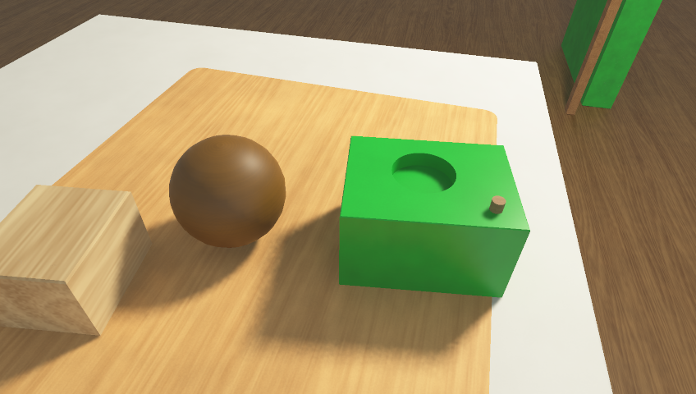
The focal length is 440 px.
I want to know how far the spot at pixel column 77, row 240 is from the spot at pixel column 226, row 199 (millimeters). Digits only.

73

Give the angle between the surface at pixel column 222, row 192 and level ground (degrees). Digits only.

50

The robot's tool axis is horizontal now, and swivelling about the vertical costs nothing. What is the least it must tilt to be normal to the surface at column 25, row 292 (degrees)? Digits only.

0

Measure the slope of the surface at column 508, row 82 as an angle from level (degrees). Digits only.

0

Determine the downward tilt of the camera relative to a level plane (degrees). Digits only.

42

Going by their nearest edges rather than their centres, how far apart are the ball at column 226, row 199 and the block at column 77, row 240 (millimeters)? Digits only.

19

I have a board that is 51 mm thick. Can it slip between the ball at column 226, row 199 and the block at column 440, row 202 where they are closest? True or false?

False

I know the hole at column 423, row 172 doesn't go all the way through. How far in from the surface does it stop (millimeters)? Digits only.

9

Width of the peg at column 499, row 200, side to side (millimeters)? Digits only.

7

